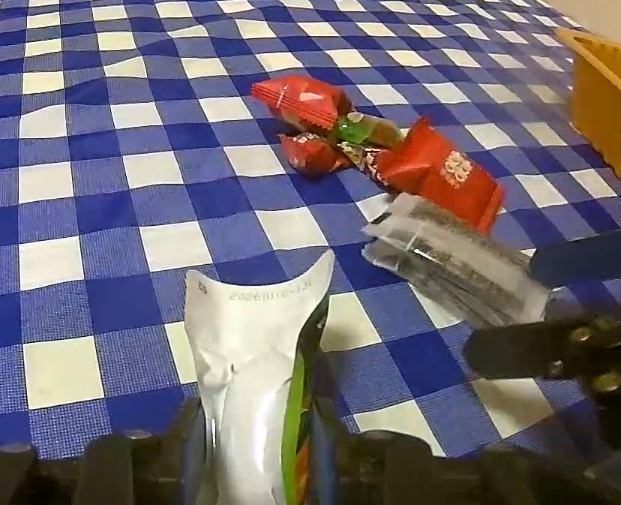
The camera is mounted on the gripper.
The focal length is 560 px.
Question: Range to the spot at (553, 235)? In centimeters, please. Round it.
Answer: 29

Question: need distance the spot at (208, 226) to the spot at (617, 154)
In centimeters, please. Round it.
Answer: 29

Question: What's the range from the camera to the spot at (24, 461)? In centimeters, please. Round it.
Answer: 8

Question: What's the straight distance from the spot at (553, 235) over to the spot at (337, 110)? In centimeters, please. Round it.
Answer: 14

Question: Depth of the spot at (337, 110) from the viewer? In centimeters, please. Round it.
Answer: 30

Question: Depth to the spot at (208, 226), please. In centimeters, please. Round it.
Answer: 25

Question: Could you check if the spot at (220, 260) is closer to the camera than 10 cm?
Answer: No

